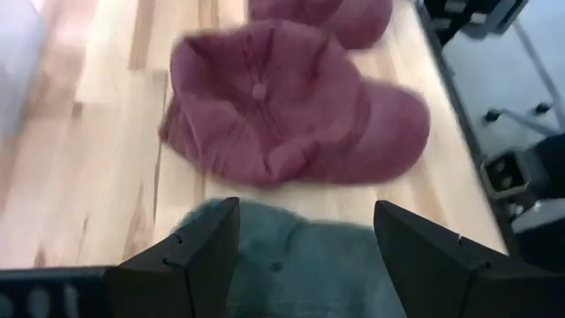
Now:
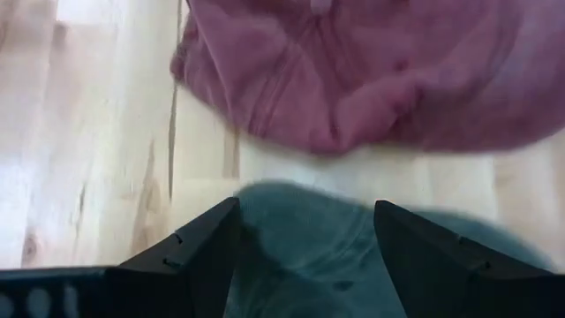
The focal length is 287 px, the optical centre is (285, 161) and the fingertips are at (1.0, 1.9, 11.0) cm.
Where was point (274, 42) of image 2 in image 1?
[229, 116]
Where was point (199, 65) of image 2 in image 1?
[180, 129]
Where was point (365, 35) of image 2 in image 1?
[288, 113]
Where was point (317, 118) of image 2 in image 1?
[257, 162]
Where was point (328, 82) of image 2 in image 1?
[265, 140]
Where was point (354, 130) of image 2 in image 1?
[280, 168]
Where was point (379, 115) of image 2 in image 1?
[295, 159]
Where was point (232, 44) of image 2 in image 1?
[202, 116]
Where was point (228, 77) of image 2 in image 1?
[199, 136]
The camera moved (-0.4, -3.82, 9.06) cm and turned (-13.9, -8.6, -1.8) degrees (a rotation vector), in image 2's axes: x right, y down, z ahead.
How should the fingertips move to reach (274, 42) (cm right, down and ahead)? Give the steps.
Same point in image 1: (229, 116)
Lens distortion: small
Without the rotation = (229, 116) rotated by (13.9, 8.6, 1.8) degrees = (273, 41)
Disparity in x = 273 - 274 = -1 px, too small to triangulate
Depth by eye: about 15.9 cm
Right of the camera = (x - centre x) * depth / focal length = (274 - 285) * 15.9 / 287 = -0.6 cm
Down from the camera = (y - centre y) * depth / focal length = (42 - 161) * 15.9 / 287 = -6.6 cm
Offset = (right, down, depth) - fingertips = (-0.6, -6.6, 15.9) - (1.0, 1.9, 11.0) = (-1.6, -8.5, 4.9) cm
Between the fingers? no
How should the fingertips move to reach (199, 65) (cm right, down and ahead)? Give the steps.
Same point in image 1: (180, 129)
Lens distortion: small
Without the rotation = (180, 129) rotated by (13.9, 8.6, 1.8) degrees = (224, 55)
Disparity in x = 224 - 199 = 25 px
Pixels from centre = 224 - 285 = -61 px
Depth = (focal length * move right - pixels from centre * move ahead) / disparity = (287 * (-0.4) - (-61) * 9.06) / 25 = (-114.8 - (-552.66)) / 25 = 437.86 / 25 = 17.5 cm
Right of the camera = (x - centre x) * depth / focal length = (199 - 285) * 17.5 / 287 = -5.2 cm
Down from the camera = (y - centre y) * depth / focal length = (65 - 161) * 17.5 / 287 = -5.9 cm
Offset = (right, down, depth) - fingertips = (-5.2, -5.9, 17.5) - (1.0, 1.9, 11.0) = (-6.2, -7.8, 6.5) cm
Between the fingers? no
